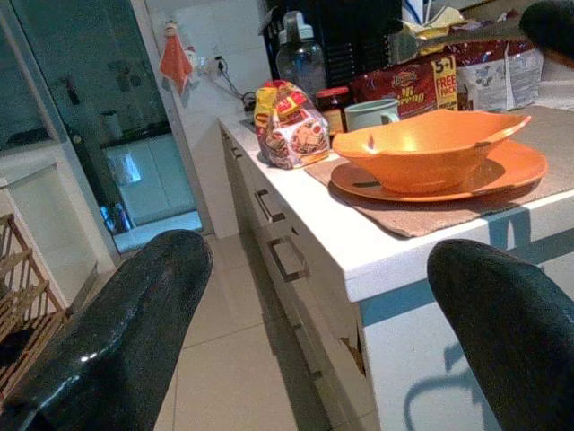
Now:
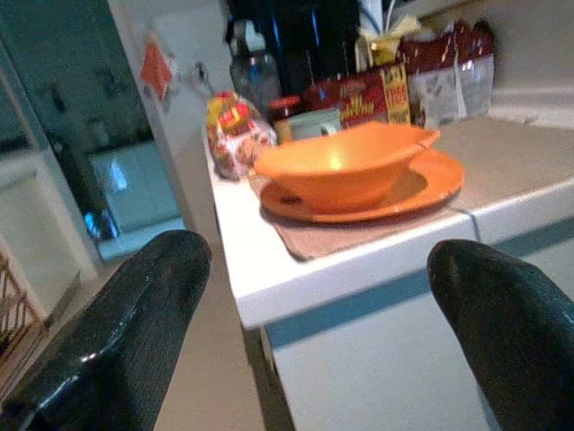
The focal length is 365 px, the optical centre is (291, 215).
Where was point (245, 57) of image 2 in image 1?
[295, 47]
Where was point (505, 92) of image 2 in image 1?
[553, 84]
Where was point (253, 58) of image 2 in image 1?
[301, 49]
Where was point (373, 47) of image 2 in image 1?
[422, 37]
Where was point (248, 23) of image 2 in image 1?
[298, 14]
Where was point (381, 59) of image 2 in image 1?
[427, 50]
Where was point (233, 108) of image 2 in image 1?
[288, 96]
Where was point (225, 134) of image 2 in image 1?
[281, 122]
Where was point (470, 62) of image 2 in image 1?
[519, 53]
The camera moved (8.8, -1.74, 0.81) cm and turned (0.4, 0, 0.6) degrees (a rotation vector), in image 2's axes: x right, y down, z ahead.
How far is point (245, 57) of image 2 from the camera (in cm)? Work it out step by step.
In image 1: (295, 47)
Lens distortion: small
Corrected for the turn = (295, 47) rotated by (-0.4, 0, -0.6) degrees = (293, 50)
Shift in x = 293 - 245 = 48 px
Pixels from centre = 293 - 291 = 2 px
Depth = (focal length * move right - pixels from centre * move ahead) / shift = (365 * 8.8 - 2 * 0.81) / 48 = (3212 - 1.62) / 48 = 3210.38 / 48 = 66.9 cm
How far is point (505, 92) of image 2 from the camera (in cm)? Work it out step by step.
In image 1: (553, 84)
Lens distortion: small
Corrected for the turn = (553, 84) rotated by (-0.4, 0, -0.6) degrees = (551, 84)
Shift in x = 551 - 505 = 46 px
Pixels from centre = 551 - 291 = 260 px
Depth = (focal length * move right - pixels from centre * move ahead) / shift = (365 * 8.8 - 260 * 0.81) / 46 = (3212 - 210.6) / 46 = 3001.4 / 46 = 65.2 cm
